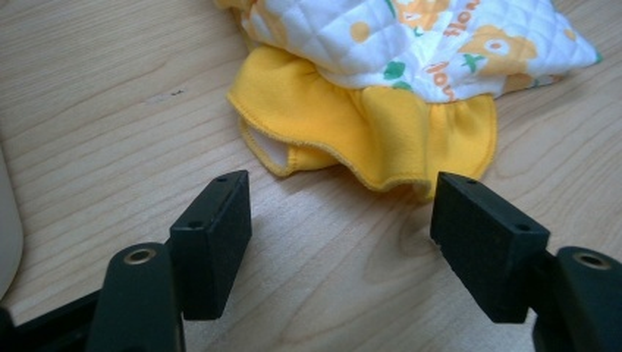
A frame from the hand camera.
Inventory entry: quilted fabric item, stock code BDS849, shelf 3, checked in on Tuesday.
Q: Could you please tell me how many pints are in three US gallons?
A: There are 24 US pints in three US gallons.
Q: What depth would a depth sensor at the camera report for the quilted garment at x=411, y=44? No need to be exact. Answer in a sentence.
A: Measured from the camera, the quilted garment at x=411, y=44 is 13 centimetres away.
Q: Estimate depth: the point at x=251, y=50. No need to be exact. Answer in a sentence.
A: The z-distance from the camera to the point at x=251, y=50 is 14 centimetres.
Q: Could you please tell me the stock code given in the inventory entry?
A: BDS849
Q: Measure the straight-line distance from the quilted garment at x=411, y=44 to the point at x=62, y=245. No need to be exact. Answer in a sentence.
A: The real-world distance between the quilted garment at x=411, y=44 and the point at x=62, y=245 is approximately 15 centimetres.
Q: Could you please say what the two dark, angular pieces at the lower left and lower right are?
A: Gripper jaws
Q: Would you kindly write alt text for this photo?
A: An open gripper faces a quilted, flower-patterned fabric item with a ruffled edge on a wood-grain surface.
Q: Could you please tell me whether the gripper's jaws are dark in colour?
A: Yes, the gripper's jaws are dark.
